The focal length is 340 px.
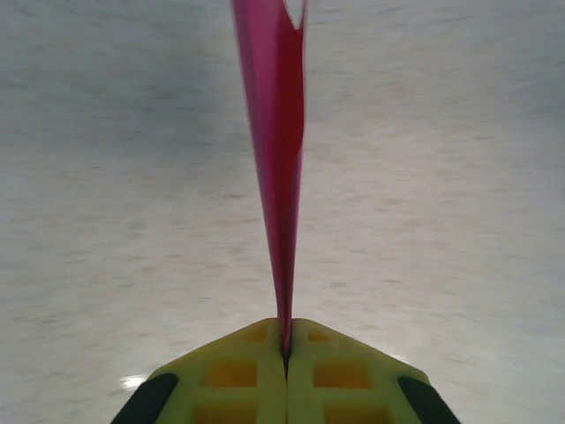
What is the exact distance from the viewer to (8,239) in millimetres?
201

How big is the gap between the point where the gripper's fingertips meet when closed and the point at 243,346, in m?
0.022

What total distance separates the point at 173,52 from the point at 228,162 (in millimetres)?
77

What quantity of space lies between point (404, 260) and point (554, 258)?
0.405ft

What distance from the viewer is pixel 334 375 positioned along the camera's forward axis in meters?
0.071

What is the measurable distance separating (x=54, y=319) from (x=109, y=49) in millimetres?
168

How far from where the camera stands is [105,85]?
208 millimetres

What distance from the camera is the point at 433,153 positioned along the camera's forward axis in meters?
0.242

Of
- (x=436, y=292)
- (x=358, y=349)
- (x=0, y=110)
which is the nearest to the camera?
(x=358, y=349)

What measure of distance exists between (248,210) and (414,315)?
13.9cm

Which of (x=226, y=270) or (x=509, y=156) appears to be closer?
(x=226, y=270)

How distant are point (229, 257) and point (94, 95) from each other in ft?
0.422

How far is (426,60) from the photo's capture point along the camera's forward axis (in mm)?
240

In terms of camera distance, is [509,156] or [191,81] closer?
[191,81]

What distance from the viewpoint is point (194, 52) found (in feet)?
0.709

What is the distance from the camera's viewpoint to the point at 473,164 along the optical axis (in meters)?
0.247

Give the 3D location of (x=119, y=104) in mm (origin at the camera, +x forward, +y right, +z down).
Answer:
(210, -100, -66)

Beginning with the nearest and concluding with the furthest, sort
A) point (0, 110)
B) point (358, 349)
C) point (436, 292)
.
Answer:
point (358, 349) → point (0, 110) → point (436, 292)

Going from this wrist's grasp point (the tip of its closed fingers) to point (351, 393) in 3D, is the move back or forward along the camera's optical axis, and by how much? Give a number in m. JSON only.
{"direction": "back", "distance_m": 0.035}

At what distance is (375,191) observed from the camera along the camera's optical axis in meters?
0.236

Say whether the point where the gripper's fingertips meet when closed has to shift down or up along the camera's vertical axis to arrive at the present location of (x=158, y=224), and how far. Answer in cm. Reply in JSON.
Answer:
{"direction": "up", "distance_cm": 2.6}

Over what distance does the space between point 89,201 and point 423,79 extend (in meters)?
0.236

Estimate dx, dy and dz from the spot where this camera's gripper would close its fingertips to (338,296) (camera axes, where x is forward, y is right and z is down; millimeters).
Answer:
(140, 37, 23)

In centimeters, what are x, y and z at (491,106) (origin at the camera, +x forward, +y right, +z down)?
(24.9, 15.3, -7.7)

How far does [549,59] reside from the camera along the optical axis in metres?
0.255

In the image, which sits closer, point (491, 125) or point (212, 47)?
point (212, 47)

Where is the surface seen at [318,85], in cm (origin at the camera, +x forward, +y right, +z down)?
(22.9, 2.4, -8.4)
